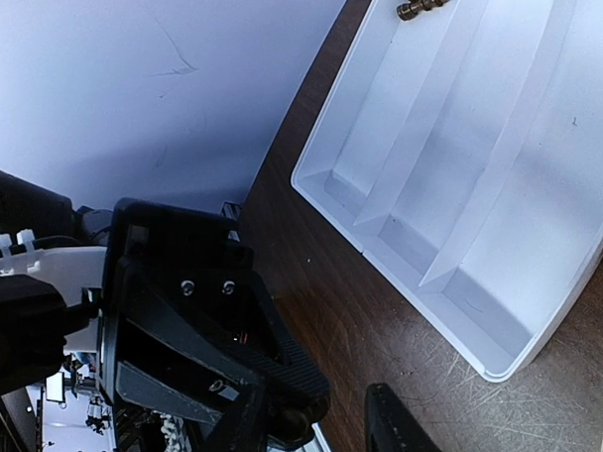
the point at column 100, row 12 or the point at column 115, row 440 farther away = The point at column 115, row 440
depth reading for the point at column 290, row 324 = 37.6 centimetres
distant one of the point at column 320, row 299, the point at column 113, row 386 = The point at column 320, row 299
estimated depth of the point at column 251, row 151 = 55.9 centimetres
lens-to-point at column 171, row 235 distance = 14.3 centimetres
